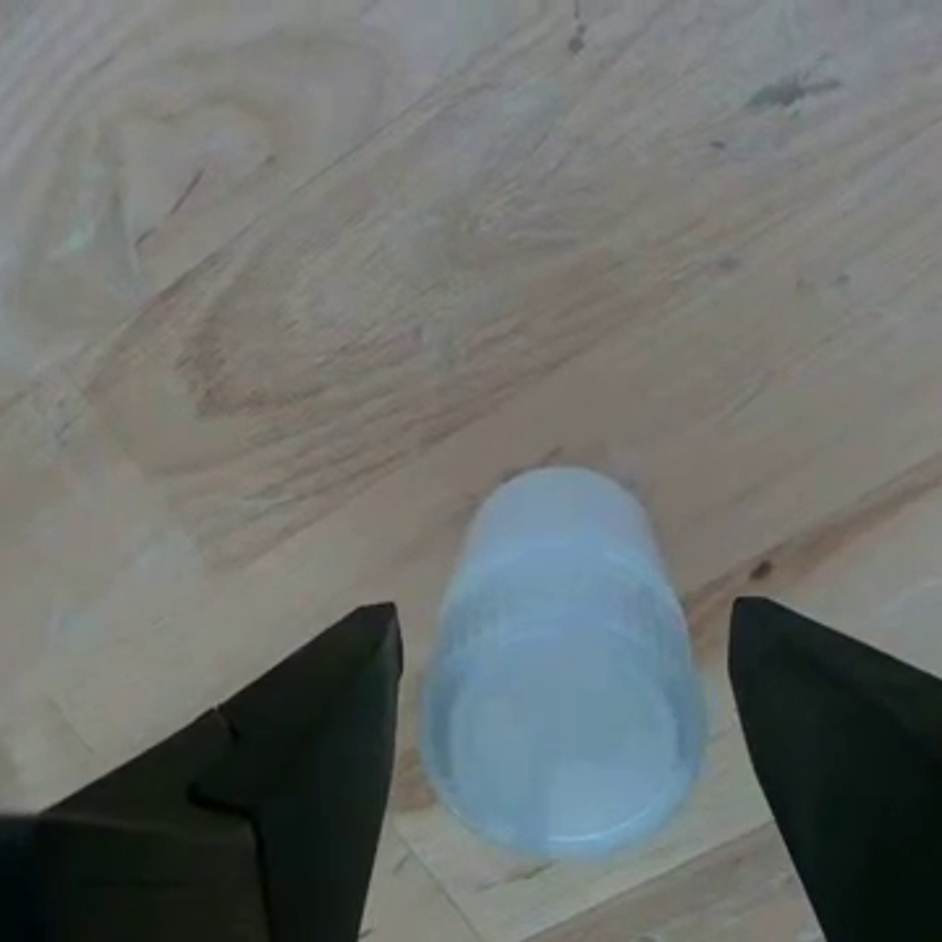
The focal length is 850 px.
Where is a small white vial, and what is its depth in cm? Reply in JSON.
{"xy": [558, 665], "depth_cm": 9.8}
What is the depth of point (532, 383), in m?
0.150
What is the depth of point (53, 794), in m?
0.188
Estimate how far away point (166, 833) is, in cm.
4.7
